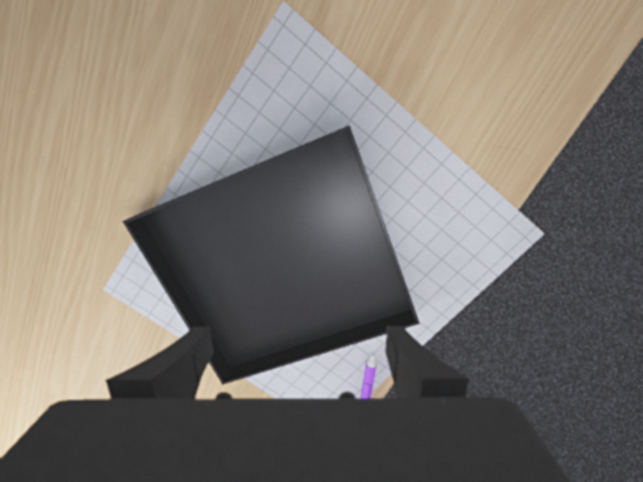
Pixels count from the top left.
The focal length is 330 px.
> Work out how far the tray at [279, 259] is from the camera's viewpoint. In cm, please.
37.6 centimeters
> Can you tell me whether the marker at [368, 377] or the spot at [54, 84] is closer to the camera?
the spot at [54, 84]
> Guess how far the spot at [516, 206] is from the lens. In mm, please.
350 millimeters
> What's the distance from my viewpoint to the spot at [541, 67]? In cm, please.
30.7 centimeters
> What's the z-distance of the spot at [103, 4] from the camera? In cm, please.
30.3 centimeters
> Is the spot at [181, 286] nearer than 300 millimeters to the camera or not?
no
